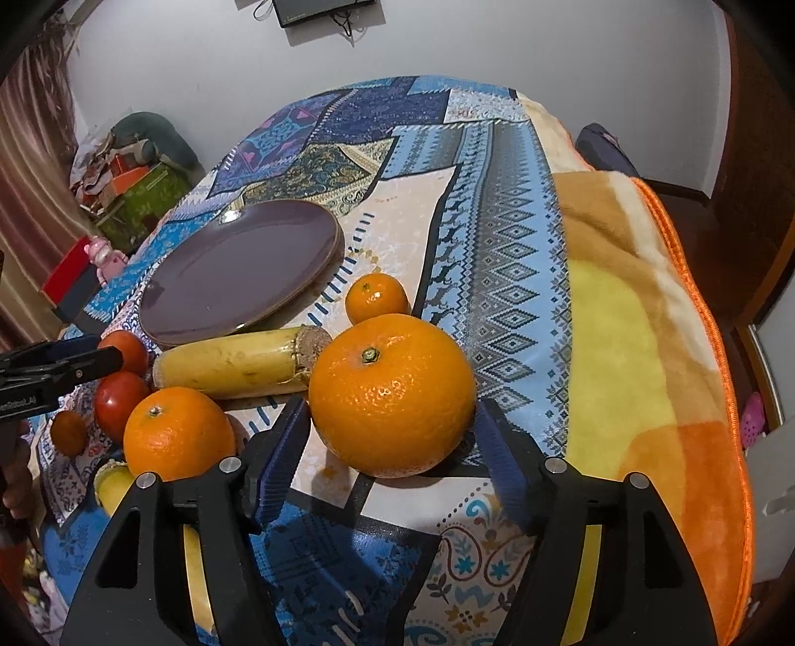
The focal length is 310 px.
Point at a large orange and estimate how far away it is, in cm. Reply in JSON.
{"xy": [393, 384], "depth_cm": 9.8}
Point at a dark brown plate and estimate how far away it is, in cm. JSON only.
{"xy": [252, 259], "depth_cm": 24.7}
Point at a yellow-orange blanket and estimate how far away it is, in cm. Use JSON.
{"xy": [627, 348], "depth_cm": 12.1}
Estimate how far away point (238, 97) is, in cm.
100.9
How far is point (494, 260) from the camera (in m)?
0.17
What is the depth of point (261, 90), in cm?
99.7
